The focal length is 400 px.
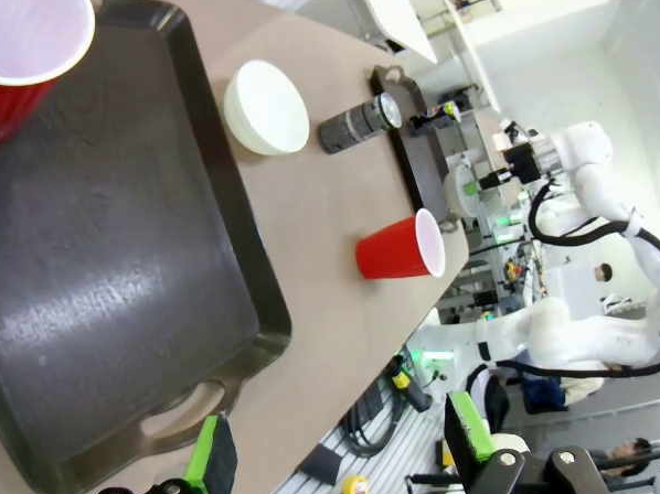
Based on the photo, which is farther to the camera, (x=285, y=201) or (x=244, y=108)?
(x=285, y=201)

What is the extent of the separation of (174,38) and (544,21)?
12.899ft

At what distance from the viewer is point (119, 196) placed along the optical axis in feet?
0.951

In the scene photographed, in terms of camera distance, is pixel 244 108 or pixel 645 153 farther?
pixel 645 153

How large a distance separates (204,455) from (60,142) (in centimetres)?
27.1

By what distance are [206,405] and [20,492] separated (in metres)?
0.171

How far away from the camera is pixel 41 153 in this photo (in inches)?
9.30

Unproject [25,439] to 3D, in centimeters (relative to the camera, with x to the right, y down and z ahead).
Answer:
(-19.4, 12.2, 18.1)

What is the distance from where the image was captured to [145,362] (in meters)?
0.278

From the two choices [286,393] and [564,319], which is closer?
[286,393]

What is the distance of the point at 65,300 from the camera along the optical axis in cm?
23.5

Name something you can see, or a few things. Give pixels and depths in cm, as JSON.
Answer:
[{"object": "matching dark brown tray", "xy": [135, 297], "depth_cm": 28.5}]

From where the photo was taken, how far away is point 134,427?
253 millimetres

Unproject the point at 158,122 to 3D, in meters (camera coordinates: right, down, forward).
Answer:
(-0.158, -0.116, 0.336)

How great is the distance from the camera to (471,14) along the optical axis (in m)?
3.400

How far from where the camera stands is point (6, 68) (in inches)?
7.97

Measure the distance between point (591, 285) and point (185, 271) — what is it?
2.935 meters

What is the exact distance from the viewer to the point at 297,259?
468 millimetres
